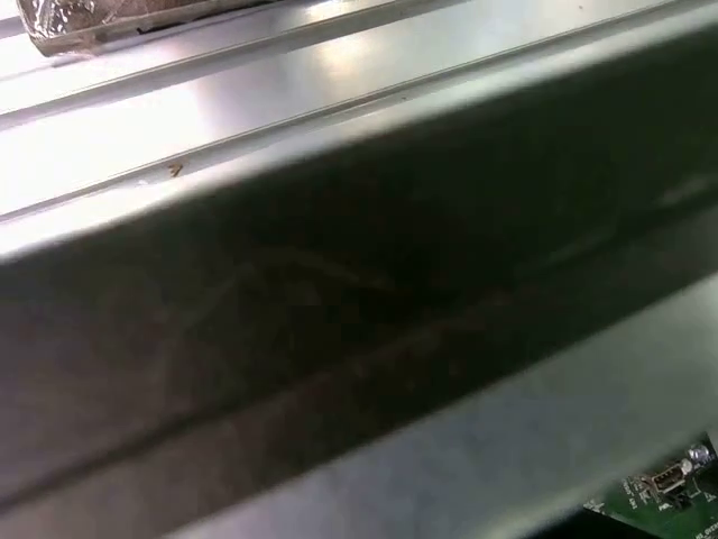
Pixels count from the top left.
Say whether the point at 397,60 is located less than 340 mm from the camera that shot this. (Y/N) Y.
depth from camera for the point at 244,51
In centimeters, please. I'd estimate 20.4 cm.
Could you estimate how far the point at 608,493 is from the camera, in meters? About 0.177 m from the camera.
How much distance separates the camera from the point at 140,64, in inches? About 7.6 in.
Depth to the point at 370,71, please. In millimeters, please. Looks like 214 mm.
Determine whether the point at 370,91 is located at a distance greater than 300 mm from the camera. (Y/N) N.
